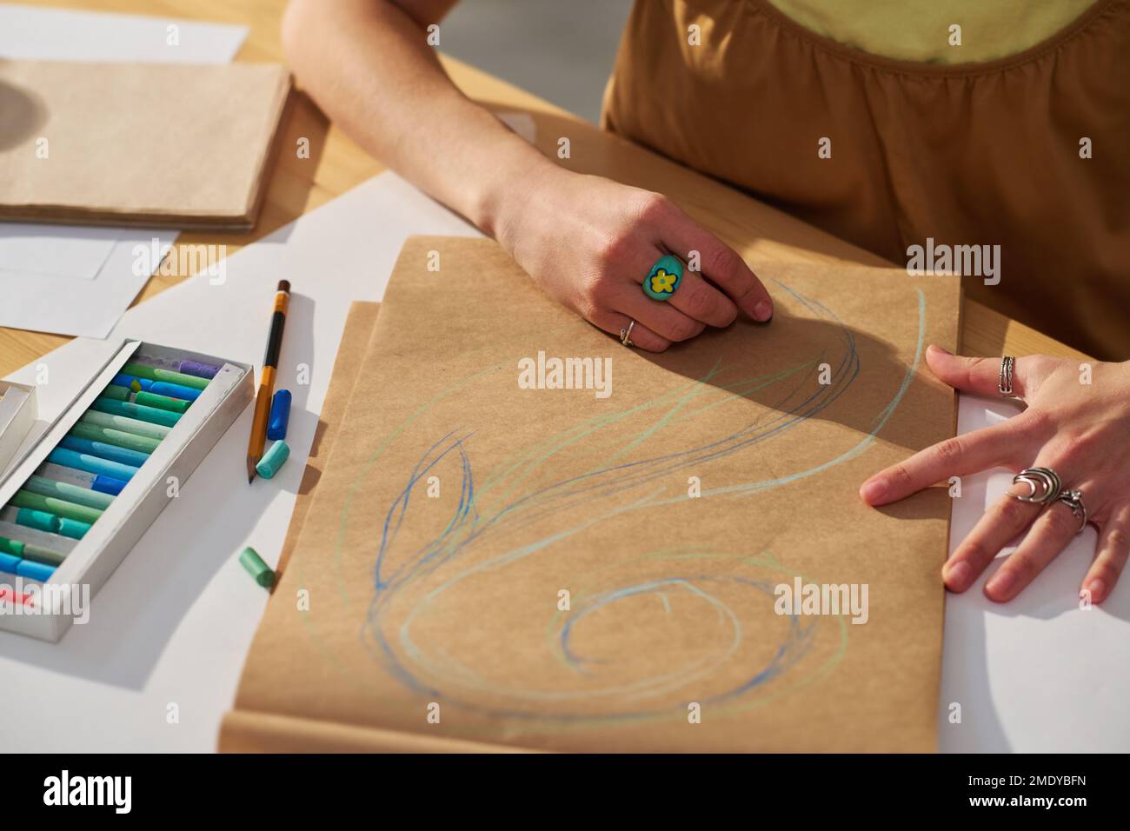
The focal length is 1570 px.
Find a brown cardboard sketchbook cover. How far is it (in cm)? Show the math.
Position in the image: (616, 531)
Opposite edges: (277, 594), (944, 492)
Apparent span = sqrt((944 - 277)**2 + (594 - 492)**2) = 675 px
True span ~ 31.8 cm
Depth = focal length * true span / apparent span = 1570 * 31.8 / 675 = 74.0 cm
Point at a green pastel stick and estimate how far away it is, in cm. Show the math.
Position in the image: (56, 507)
Opposite edges: (12, 496), (100, 515)
Apparent span = sqrt((100 - 12)**2 + (515 - 496)**2) = 90 px
True span ~ 4.2 cm
Depth = focal length * true span / apparent span = 1570 * 4.2 / 90 = 73.3 cm
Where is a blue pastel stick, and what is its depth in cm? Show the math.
Position in the image: (91, 463)
Opposite edges: (49, 454), (135, 473)
Apparent span = sqrt((135 - 49)**2 + (473 - 454)**2) = 88 px
True span ~ 4.2 cm
Depth = focal length * true span / apparent span = 1570 * 4.2 / 88 = 74.9 cm
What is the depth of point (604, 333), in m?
0.853
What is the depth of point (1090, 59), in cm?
86.4
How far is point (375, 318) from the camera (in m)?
0.867
